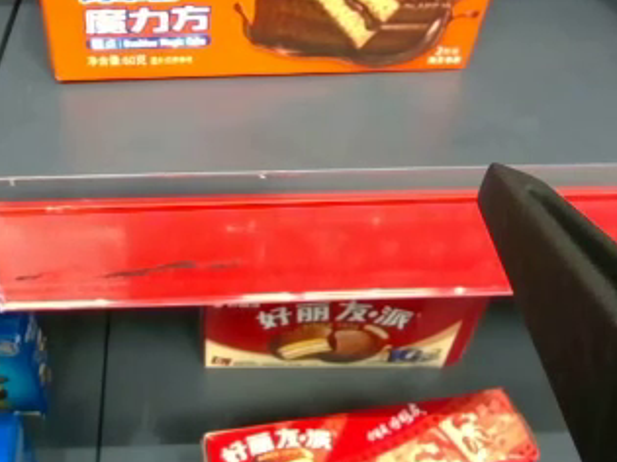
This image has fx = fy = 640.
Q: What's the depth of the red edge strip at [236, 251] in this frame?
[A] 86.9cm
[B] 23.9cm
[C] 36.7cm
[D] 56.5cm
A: [B] 23.9cm
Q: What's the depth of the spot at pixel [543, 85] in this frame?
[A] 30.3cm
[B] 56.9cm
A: [A] 30.3cm
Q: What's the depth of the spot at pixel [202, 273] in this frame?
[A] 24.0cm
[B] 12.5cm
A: [A] 24.0cm
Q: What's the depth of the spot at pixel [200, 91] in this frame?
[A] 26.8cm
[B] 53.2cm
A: [A] 26.8cm
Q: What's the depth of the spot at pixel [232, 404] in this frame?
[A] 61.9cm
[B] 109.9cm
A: [A] 61.9cm
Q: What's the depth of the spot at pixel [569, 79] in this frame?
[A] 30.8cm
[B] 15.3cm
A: [A] 30.8cm
